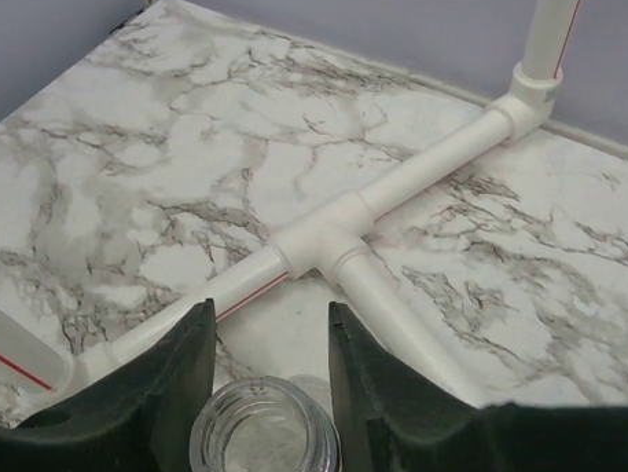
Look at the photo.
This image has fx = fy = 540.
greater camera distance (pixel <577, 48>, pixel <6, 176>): pixel <6, 176>
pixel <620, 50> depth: 365 millimetres
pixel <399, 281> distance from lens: 358 millimetres
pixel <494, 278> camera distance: 352 millimetres
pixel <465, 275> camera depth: 356 millimetres
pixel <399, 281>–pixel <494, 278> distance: 61 millimetres
